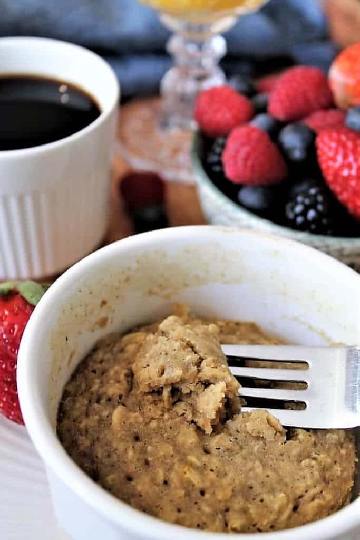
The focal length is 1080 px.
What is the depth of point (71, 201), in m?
0.384
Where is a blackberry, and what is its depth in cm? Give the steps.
Position in the image: (311, 211)
Edges: (293, 198), (333, 228)
Apparent size = sqrt((333 - 293)^2 + (228 - 198)^2) = 50 px
Actual size ≈ 1.7 cm
Depth = focal length * actual size / apparent size = 1080 * 1.7 / 50 = 36.7 cm
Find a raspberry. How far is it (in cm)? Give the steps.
Position in the image: (299, 94)
Edges: (269, 111), (327, 79)
Apparent size = sqrt((327 - 269)^2 + (111 - 79)^2) = 66 px
Actual size ≈ 2.4 cm
Depth = focal length * actual size / apparent size = 1080 * 2.4 / 66 = 39.3 cm
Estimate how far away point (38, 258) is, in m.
0.393
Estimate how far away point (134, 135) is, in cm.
48.2
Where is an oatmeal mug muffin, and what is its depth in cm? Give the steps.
Position in the image: (196, 434)
Edges: (75, 374), (344, 503)
Apparent size = sqrt((344 - 75)^2 + (503 - 374)^2) = 298 px
Actual size ≈ 8.4 cm
Depth = focal length * actual size / apparent size = 1080 * 8.4 / 298 = 30.4 cm
